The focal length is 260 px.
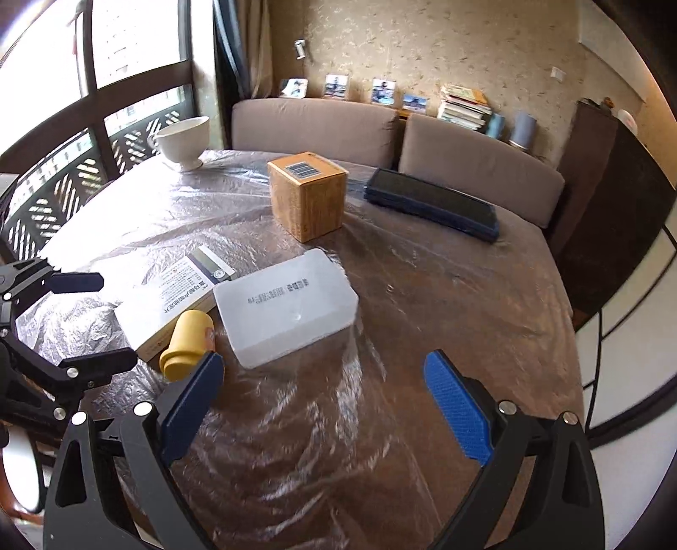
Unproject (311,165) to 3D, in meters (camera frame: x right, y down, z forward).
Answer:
(-0.013, -0.103, 0.205)

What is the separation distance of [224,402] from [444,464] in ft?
0.432

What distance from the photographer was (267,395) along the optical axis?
138mm

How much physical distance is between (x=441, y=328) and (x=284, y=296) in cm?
11.0

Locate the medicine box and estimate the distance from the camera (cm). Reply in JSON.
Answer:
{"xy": [169, 305], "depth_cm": 15.4}

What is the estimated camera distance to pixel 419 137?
1051mm

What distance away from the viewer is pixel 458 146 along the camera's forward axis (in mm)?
1005

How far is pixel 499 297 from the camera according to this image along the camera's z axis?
19.0cm

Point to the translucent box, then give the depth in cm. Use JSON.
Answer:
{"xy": [288, 305], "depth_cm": 15.1}

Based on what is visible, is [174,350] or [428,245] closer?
[174,350]

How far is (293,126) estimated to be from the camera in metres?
1.189

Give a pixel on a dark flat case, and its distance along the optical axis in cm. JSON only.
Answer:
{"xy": [431, 202], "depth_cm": 25.0}

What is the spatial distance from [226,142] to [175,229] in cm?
144.8

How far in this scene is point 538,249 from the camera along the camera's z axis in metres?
0.242

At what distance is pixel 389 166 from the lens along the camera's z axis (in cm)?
123.5

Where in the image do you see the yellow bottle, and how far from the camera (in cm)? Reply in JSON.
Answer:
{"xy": [188, 342], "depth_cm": 12.7}

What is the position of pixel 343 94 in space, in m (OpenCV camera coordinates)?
(0.098, -1.088, 1.191)

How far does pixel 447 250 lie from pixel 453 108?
131.4cm

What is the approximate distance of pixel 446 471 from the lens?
108 mm

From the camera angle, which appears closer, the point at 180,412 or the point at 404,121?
the point at 180,412
